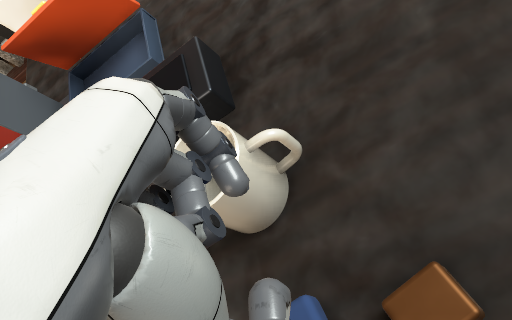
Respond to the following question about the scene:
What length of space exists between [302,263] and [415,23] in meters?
0.264

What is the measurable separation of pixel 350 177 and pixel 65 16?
487mm

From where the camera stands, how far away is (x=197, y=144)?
0.189m

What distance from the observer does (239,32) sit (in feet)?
1.913

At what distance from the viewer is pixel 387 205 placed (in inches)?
15.16

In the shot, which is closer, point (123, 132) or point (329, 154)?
point (123, 132)

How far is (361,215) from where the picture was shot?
395mm

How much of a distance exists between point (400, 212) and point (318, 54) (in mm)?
209

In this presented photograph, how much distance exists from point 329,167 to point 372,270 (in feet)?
0.358

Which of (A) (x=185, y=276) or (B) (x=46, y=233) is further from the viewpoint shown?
(A) (x=185, y=276)

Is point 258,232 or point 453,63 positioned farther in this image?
point 258,232

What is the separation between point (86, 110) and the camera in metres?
0.113

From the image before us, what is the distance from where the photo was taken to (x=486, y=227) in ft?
1.100

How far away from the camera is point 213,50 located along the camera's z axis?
1.969 ft

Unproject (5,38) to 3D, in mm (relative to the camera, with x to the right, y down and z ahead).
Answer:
(-1713, -831, 2964)

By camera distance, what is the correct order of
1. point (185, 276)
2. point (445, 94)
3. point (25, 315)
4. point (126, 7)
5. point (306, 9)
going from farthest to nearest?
point (126, 7) → point (306, 9) → point (445, 94) → point (185, 276) → point (25, 315)

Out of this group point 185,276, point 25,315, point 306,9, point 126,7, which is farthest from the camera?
point 126,7

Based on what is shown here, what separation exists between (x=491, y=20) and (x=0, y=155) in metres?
0.420

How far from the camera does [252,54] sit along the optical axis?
0.553 meters

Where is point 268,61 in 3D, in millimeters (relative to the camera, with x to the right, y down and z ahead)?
(15, -121, 533)

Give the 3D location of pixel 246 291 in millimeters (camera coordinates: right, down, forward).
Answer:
(-10, 132, 434)

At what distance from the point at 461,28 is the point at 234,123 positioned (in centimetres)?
26.2

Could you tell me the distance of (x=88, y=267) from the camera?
8.1 cm
